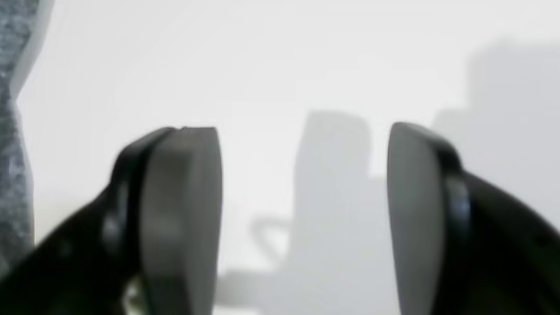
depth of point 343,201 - 0.172 metres
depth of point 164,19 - 0.195 metres
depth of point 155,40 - 0.195 metres
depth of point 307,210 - 0.174 metres
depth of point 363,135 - 0.174 metres
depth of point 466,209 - 0.080 metres
